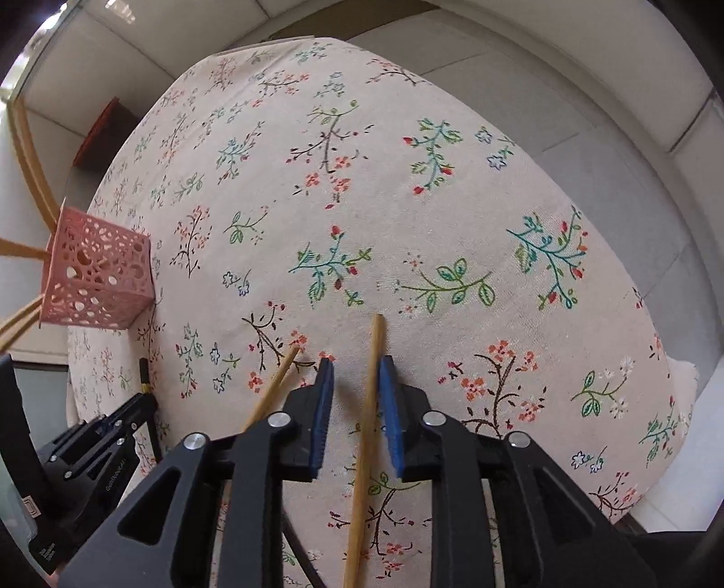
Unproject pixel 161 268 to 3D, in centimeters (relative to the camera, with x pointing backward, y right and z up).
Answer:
(-19.1, -16.4, 2.6)

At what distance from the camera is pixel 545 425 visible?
0.319 feet

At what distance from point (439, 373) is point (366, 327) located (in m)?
0.04

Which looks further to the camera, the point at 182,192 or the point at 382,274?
the point at 182,192

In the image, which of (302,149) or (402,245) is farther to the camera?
(302,149)

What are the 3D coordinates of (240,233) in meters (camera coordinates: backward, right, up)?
(-0.164, -0.075, 0.042)

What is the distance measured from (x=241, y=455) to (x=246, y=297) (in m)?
0.11

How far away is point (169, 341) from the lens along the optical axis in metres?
0.17

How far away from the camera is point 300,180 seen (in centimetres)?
15.6

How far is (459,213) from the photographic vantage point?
12.4 centimetres

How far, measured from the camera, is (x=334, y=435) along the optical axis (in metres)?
0.13

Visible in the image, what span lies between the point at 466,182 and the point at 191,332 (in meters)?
0.19

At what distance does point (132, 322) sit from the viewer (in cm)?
20.0

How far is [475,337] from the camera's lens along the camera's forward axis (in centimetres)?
11.5

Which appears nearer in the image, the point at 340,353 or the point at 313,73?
the point at 340,353

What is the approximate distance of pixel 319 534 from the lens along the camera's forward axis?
120 millimetres

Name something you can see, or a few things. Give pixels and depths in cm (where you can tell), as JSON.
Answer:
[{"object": "basket", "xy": [97, 281]}, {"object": "wooden chopstick", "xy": [372, 362], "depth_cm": 12.6}]

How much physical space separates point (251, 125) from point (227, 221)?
89 millimetres
